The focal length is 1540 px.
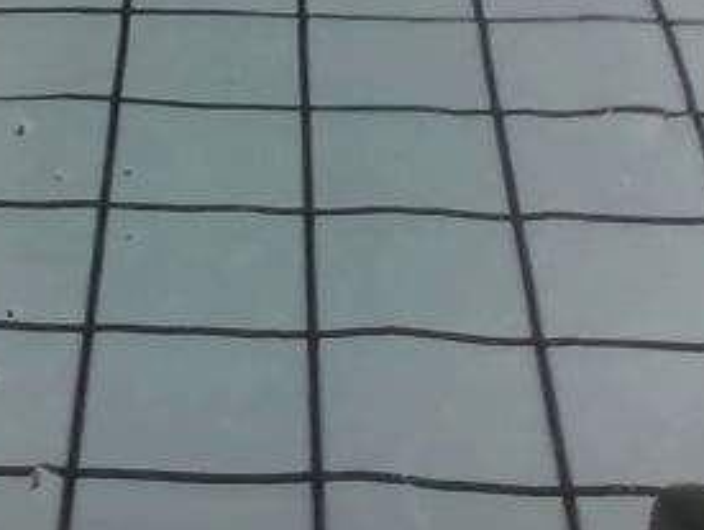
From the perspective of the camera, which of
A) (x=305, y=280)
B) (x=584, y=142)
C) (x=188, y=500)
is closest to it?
(x=188, y=500)

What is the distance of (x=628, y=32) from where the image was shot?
0.41m

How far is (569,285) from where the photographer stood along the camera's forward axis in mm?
346

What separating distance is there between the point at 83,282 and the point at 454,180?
0.09 meters

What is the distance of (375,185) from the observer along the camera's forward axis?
1.196 feet

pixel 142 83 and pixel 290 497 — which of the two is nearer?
pixel 290 497

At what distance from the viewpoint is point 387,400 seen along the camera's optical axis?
318 millimetres

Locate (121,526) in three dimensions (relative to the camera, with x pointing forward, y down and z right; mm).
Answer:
(291, 49, -43)

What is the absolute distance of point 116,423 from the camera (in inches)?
12.13

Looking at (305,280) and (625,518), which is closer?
(625,518)

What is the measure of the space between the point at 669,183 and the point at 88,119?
0.14 m

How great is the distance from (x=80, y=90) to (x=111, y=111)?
0.01 meters

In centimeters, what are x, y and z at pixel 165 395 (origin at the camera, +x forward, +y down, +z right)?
(31.5, 2.7, -3.8)

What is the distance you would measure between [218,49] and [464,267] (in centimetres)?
9.5

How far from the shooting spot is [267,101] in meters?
0.38

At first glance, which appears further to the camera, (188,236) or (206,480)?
(188,236)

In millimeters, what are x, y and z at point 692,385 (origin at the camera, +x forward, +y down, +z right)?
(328, 24, 68)

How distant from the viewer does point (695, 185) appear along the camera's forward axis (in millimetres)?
372

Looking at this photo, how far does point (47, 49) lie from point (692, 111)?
6.37 inches

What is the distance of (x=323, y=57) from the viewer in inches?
15.67

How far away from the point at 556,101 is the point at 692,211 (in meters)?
0.05

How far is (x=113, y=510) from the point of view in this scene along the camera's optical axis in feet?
0.96

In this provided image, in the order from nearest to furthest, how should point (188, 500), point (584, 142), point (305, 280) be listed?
1. point (188, 500)
2. point (305, 280)
3. point (584, 142)
